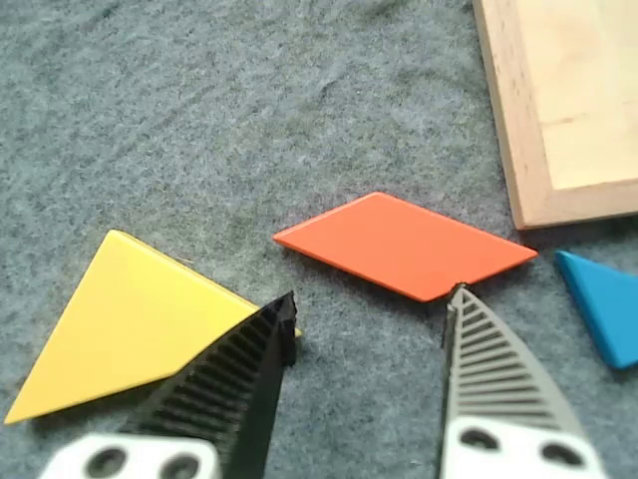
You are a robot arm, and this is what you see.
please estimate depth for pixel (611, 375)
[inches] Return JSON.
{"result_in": 4.9}
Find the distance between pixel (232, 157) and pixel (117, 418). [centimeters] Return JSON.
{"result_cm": 9.0}
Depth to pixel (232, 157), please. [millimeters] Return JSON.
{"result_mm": 146}
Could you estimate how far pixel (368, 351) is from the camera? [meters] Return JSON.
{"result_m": 0.134}
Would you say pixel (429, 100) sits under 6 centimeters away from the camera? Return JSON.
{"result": false}
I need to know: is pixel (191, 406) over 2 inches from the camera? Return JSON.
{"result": true}
